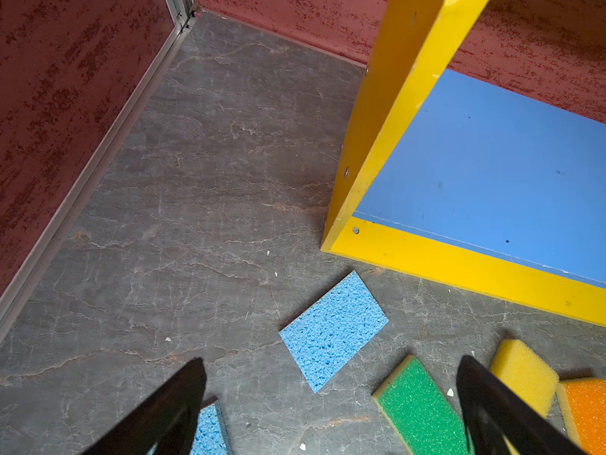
TCP delta to the bright green sponge at pixel (x=428, y=425) (cm; count right and up and forward as positive)	(+11.2, -23.6, +10.3)
the blue sponge at pixel (x=342, y=321) L/R of the gripper	right
the blue sponge at pixel (x=342, y=321) forward separation from the fingertips along the approach axis (cm)	17.3
